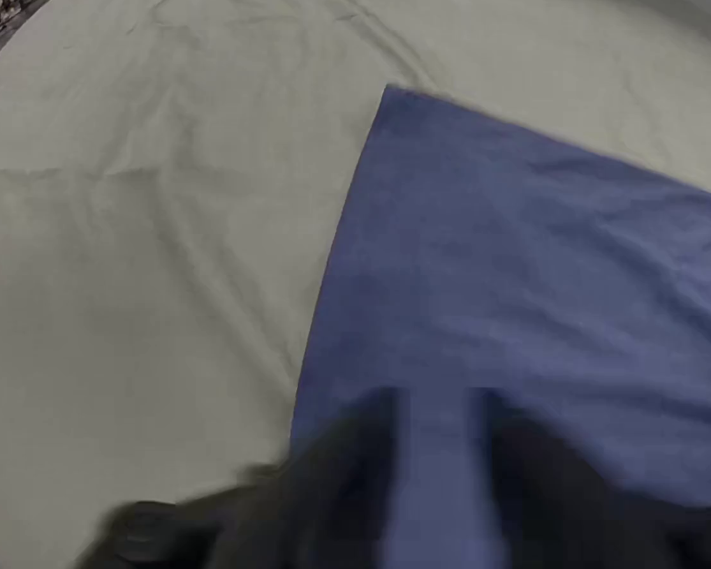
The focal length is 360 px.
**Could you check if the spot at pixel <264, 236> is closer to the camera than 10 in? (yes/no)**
Yes

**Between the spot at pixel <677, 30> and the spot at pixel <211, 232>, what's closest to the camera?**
The closer one is the spot at pixel <211, 232>.

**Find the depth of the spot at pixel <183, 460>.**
I'd estimate 6.8 in.

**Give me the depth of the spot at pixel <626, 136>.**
Around 9.0 in.

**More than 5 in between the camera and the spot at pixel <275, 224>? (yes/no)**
Yes

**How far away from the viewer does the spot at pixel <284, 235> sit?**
Somewhere near 8.3 in.

